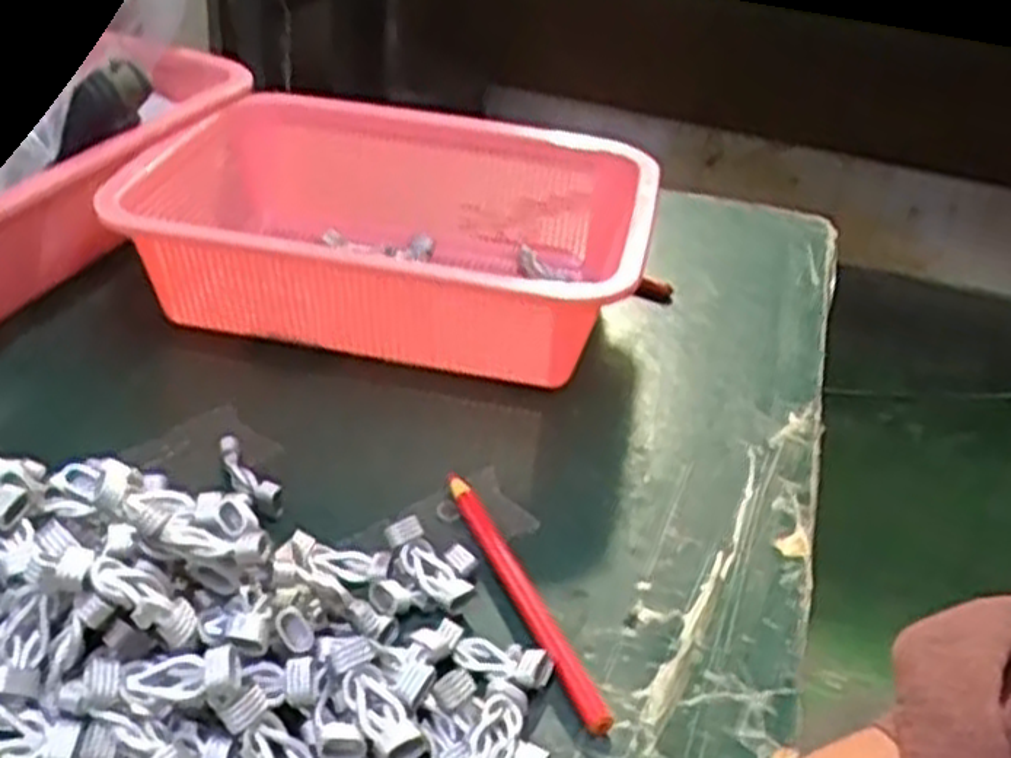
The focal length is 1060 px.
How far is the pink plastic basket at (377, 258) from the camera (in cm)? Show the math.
Opposite edges: (103, 186), (644, 280)
Physical size ≈ 30.4 cm
Size in pixels = √((644 - 103)² + (280 - 186)²) = 549 px
Distance = focal length · physical size / size in pixels = 1060 · 30.4 / 549 = 58.7 cm
